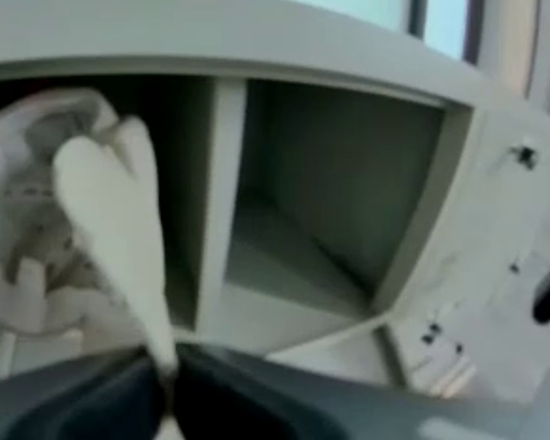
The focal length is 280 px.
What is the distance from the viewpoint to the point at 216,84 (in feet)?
0.558

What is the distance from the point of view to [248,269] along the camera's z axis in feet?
1.316

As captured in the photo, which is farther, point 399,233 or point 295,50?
point 399,233

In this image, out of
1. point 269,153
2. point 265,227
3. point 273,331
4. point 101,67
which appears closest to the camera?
point 101,67

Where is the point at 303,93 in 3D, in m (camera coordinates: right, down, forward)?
(0.056, -0.210, 0.475)

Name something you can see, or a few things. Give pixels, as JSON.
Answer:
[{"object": "cream strap", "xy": [112, 216]}]

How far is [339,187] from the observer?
17.16 inches

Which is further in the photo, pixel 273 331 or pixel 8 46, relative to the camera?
pixel 273 331

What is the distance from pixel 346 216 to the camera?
43.0cm

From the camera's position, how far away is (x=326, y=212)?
46.8 centimetres

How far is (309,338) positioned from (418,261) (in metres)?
0.143

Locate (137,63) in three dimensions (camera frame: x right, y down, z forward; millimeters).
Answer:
(-57, -71, 106)

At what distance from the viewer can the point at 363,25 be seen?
14.0 cm

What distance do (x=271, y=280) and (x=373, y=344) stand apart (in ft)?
0.484

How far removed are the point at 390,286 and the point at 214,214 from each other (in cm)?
23.7

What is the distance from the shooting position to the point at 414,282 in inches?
13.70

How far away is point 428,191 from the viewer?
0.299m

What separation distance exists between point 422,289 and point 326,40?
345 millimetres
